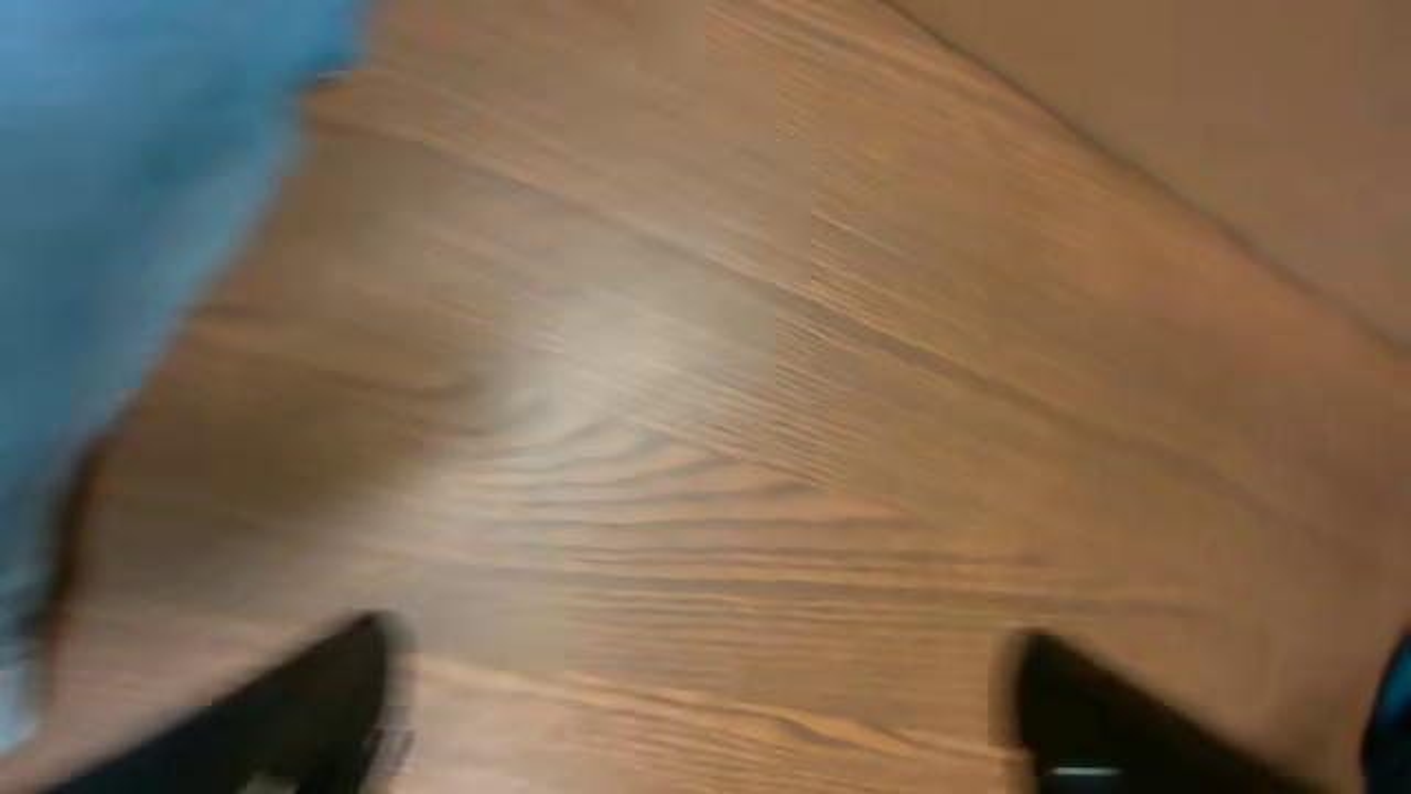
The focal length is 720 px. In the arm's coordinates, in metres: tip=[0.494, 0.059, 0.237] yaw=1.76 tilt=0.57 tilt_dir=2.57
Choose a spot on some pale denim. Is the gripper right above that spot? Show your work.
Pale denim: pixel (133, 221)
Spot straight below the gripper: (485, 443)
Error right in the picture ≈ -0.116 m
Error up in the picture ≈ 0.081 m
Picture right, in the arm's axes = (cos(yaw), sin(yaw)) = (cos(1.76), sin(1.76)) = (-0.188, 0.982)
Picture up, in the arm's axes = (-sin(yaw), cos(yaw)) = (-0.982, -0.188)
Move = error right × picture right + error up × picture up = -0.116 × (-0.188, 0.982) + 0.081 × (-0.982, -0.188) = (-0.058, -0.129) m
Target = tip + move = (0.494, 0.059) + (-0.058, -0.129) = (0.436, -0.070) m
Length of the move = √((-0.058)² + (-0.129)²) = 0.141 m
Lined up (within 0.02 m)? 0.141 ≥ 0.02, so no
